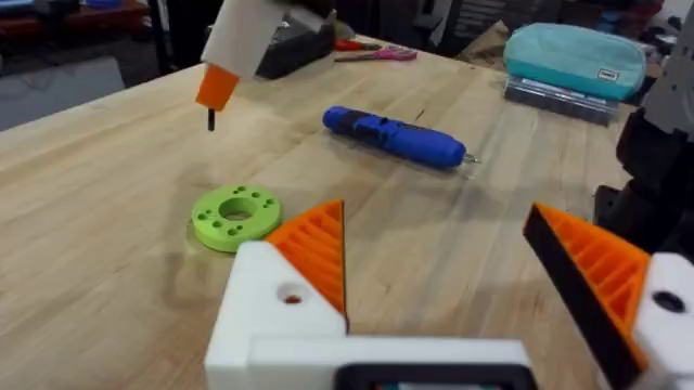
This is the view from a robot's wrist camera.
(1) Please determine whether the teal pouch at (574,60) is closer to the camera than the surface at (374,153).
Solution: No
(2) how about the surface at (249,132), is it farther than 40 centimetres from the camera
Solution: Yes
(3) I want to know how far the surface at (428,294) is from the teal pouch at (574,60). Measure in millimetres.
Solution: 591 millimetres
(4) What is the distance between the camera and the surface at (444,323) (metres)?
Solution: 0.342 metres
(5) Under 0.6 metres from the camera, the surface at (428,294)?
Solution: Yes
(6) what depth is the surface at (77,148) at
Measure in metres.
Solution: 0.493 metres
